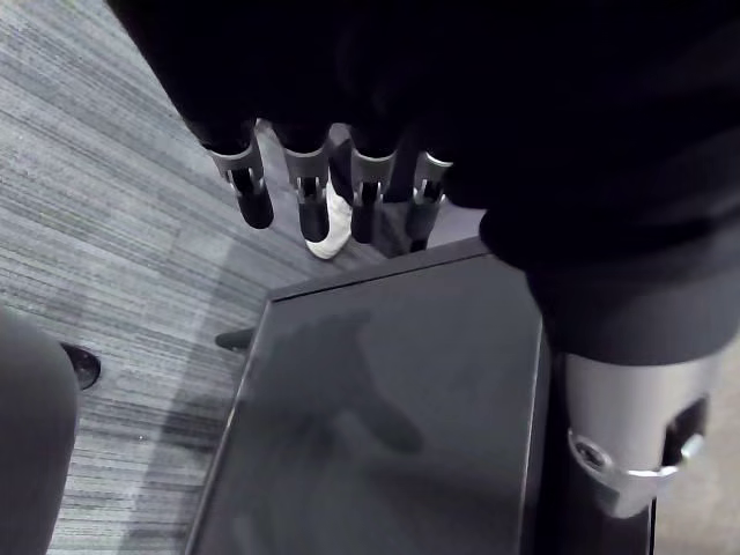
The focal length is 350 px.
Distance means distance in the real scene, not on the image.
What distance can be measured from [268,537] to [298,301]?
0.704 feet

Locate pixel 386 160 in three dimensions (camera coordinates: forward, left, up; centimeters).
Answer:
(12.3, -0.2, 4.5)

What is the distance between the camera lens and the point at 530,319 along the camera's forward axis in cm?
17.5

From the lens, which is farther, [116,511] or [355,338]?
[116,511]

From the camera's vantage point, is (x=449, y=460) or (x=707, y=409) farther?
(x=449, y=460)

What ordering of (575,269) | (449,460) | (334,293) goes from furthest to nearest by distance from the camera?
(334,293) > (449,460) > (575,269)

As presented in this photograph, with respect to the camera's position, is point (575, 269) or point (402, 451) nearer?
point (575, 269)

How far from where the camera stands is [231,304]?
0.630 metres

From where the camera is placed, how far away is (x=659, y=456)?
74 millimetres

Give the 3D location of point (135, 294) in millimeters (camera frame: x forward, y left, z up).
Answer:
(539, 378, -10)

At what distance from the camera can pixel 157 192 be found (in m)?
0.570

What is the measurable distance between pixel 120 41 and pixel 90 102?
0.124 metres

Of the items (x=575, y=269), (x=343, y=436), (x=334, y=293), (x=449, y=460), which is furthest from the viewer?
(x=334, y=293)

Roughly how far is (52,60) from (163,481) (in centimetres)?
65.5

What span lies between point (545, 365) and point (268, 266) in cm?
60.4

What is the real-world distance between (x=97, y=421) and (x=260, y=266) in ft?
1.115

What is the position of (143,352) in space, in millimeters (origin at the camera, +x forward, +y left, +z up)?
(539, 366, -99)

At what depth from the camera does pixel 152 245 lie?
559 millimetres

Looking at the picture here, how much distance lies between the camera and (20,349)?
0.137 metres

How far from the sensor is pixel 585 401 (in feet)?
0.234

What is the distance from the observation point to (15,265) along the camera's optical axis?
457mm

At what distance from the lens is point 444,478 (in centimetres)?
18.0

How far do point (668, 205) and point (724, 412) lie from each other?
0.354 feet
